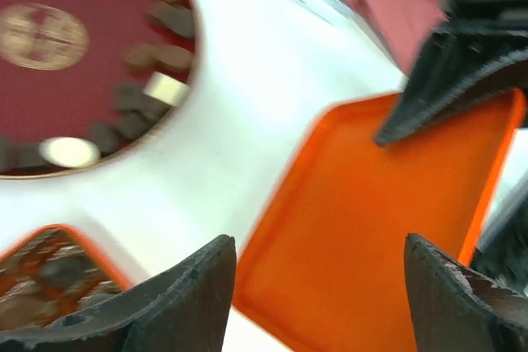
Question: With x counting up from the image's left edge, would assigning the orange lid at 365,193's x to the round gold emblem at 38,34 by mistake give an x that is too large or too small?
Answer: too large

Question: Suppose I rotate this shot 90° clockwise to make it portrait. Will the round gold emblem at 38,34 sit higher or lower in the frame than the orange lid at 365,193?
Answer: higher

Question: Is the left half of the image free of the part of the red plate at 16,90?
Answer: no

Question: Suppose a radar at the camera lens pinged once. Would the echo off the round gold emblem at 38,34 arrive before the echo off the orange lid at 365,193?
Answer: no

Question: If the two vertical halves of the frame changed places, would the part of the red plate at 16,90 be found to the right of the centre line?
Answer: yes

